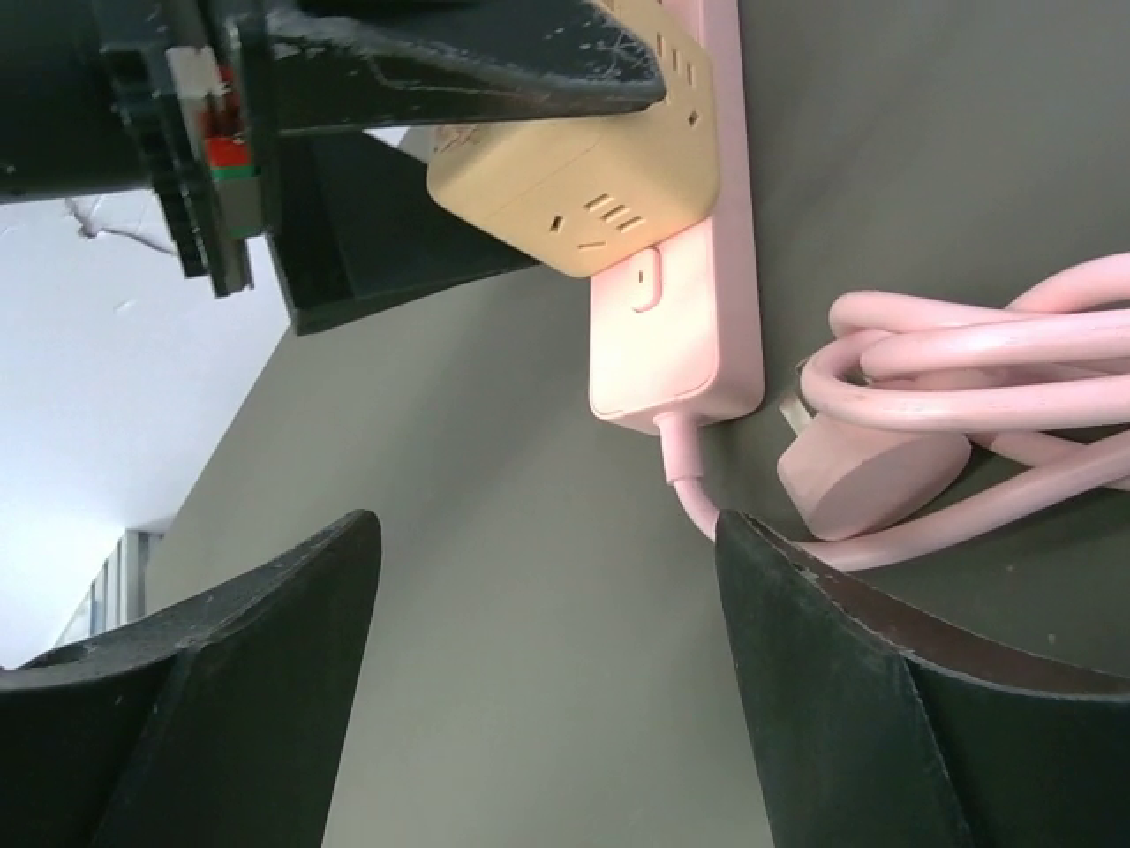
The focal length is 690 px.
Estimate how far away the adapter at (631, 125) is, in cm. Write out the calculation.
Physical span ~ 7.5 cm
Edges: (495, 236), (711, 61)
Apparent span = sqrt((711 - 495)**2 + (236 - 61)**2) = 278 px
Distance = focal length * physical span / apparent span = 690 * 7.5 / 278 = 18.6 cm
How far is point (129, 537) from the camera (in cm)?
59.3
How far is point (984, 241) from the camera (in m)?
0.159
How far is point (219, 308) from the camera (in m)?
0.496
